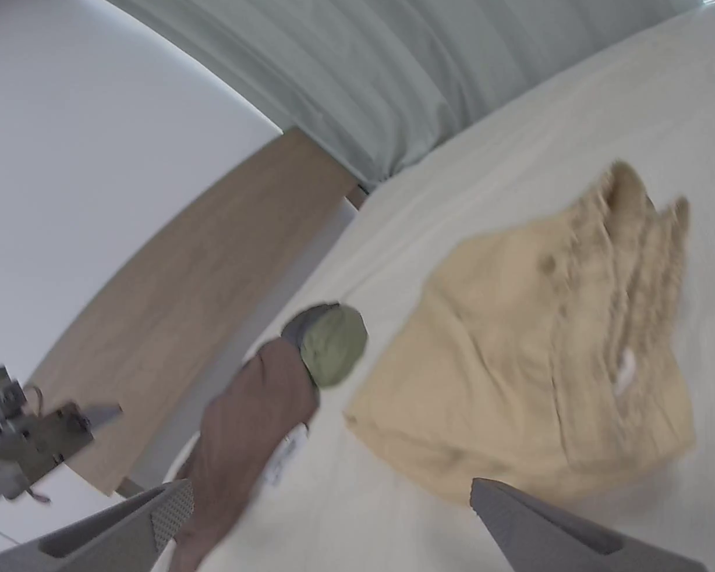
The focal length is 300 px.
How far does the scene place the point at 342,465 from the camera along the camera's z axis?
0.258m

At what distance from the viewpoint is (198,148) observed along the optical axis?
3.538 feet

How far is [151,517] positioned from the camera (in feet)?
0.173

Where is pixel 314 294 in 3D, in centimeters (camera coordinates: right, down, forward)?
(-11.1, 2.1, 77.1)

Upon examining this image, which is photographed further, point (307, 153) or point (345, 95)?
point (307, 153)

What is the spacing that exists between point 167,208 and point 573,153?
113.1cm

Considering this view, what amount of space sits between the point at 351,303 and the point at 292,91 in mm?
1111

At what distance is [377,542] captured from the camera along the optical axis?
16.8 cm

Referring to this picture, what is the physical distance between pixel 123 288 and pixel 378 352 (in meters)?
0.819

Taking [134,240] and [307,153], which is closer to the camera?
[134,240]

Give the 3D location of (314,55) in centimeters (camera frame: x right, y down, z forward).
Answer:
(-14.6, -89.5, 102.5)

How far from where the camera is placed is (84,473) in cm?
51.3

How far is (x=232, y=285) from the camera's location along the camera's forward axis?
93.2cm

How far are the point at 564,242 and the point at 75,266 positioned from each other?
3.797 ft

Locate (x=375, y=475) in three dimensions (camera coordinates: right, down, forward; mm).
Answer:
(18, 157, 221)

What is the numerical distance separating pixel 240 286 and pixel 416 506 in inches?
35.17

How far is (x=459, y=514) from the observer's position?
149mm

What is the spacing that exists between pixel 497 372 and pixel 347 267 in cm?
59.3

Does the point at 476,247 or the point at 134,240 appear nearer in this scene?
the point at 476,247

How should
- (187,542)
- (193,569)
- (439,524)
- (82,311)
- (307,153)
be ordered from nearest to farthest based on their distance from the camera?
1. (439,524)
2. (193,569)
3. (187,542)
4. (82,311)
5. (307,153)

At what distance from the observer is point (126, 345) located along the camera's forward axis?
702 mm

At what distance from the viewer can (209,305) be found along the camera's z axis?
87.1 centimetres

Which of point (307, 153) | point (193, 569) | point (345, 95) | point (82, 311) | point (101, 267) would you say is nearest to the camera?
point (193, 569)
